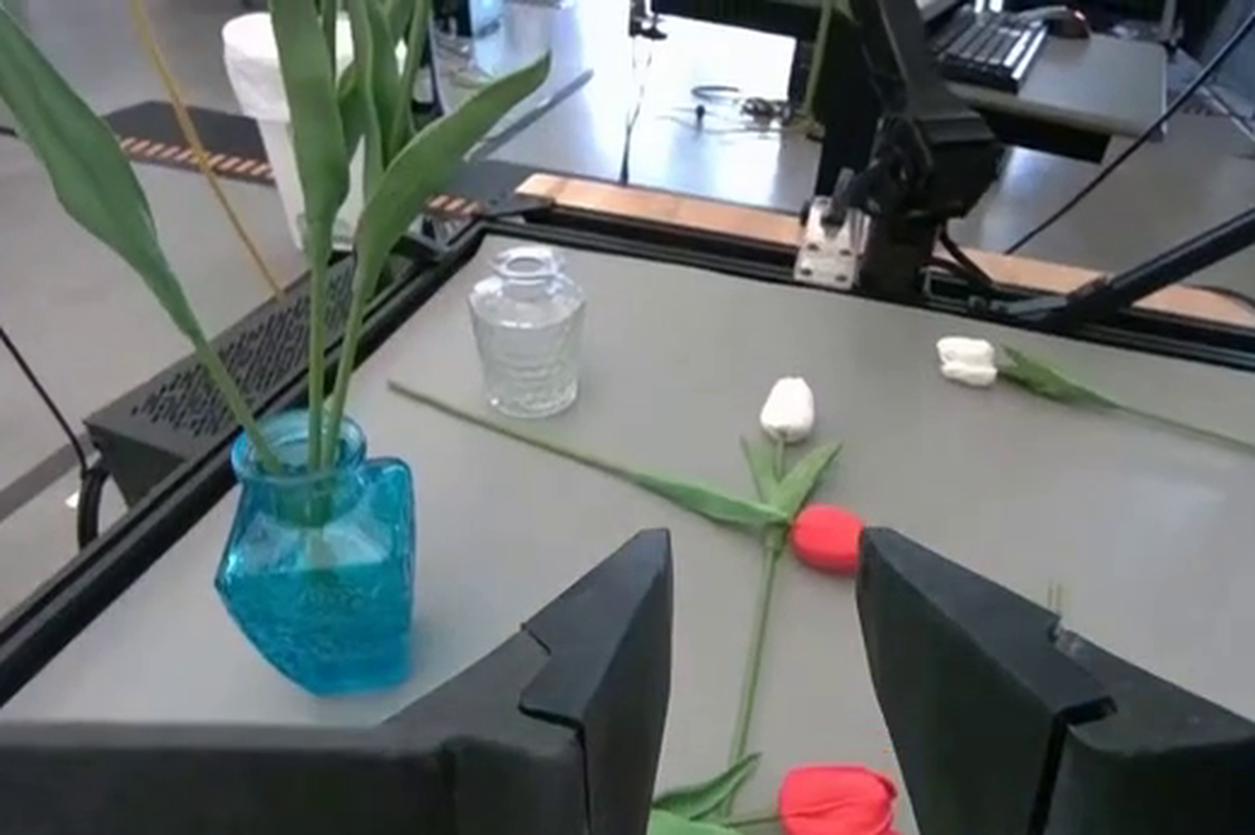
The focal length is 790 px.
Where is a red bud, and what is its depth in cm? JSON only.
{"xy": [838, 797], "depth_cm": 30.1}
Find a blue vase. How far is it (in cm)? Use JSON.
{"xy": [322, 534], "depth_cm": 29.1}
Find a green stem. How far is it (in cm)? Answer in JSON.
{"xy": [1251, 447], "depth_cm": 54.8}
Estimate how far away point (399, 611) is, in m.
0.32
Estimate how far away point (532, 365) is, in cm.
49.1
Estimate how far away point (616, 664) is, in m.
0.07
